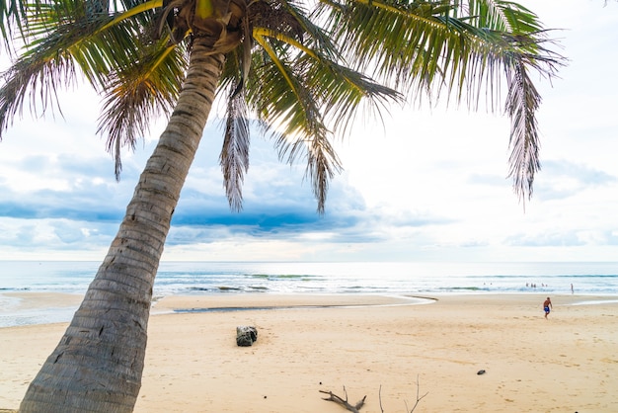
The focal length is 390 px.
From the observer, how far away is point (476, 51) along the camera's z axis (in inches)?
141

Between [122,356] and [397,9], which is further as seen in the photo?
[397,9]

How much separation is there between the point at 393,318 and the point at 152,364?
10.4 m

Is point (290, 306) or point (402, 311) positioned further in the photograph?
point (290, 306)

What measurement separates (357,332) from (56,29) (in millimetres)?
10387

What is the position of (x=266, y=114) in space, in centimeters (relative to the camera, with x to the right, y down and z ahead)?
(-68, -145, 618)

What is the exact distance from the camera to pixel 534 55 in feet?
10.8

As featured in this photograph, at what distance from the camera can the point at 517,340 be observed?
35.0 feet

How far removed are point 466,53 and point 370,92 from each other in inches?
43.9

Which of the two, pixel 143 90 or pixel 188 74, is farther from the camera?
pixel 143 90

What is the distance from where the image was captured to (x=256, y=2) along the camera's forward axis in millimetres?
3670

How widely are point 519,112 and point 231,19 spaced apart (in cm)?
274

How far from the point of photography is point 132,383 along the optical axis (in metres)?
2.25

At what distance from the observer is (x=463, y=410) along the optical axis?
16.9ft

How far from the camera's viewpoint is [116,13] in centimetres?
385

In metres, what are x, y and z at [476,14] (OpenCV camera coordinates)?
(1.79, -2.05, 4.20)

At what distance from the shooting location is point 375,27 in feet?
13.0

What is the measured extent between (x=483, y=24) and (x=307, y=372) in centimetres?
591

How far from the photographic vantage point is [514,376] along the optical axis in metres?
6.80

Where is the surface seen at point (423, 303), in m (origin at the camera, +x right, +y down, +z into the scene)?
(6.91, 5.89, 23.81)

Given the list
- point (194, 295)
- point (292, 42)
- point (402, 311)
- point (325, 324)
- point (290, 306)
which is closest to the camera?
point (292, 42)

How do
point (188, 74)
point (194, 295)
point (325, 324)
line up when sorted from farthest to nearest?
point (194, 295) → point (325, 324) → point (188, 74)

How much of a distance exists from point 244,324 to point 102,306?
12022 mm
